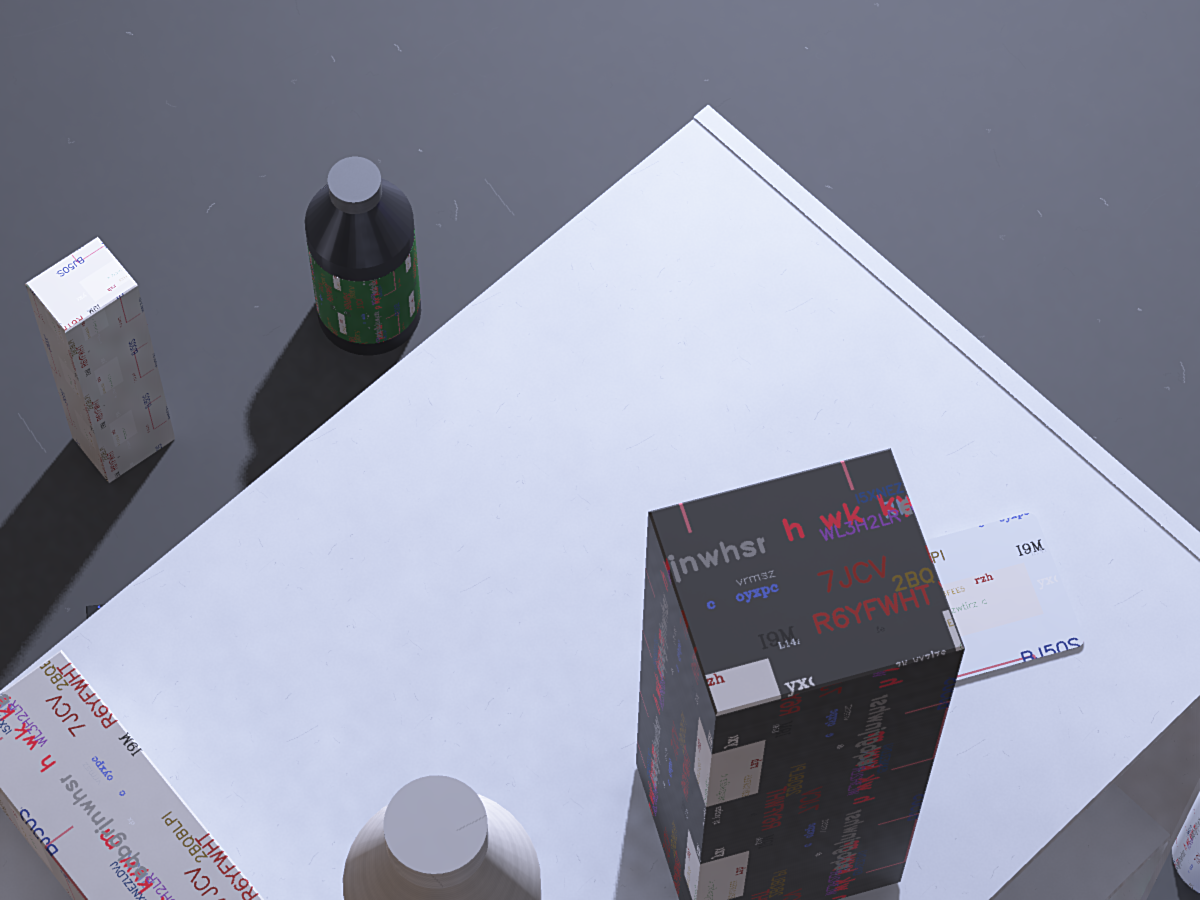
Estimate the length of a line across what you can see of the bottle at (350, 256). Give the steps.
Real span ≈ 6.1 cm
Edge pixels: (310, 261), (416, 250)
Apparent span = √((416 − 310)² + (261 − 250)²) = 107 px
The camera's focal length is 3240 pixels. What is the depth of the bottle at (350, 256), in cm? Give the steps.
Depth = focal length × real span ÷ apparent span = 3240 × 6.1 ÷ 107 = 184.7 cm
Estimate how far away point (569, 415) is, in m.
1.177
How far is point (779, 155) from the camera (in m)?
2.006
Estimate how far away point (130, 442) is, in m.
1.880
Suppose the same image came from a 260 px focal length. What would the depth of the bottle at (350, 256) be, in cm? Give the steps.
Depth = focal length × real span ÷ apparent span = 260 × 6.1 ÷ 107 = 14.8 cm
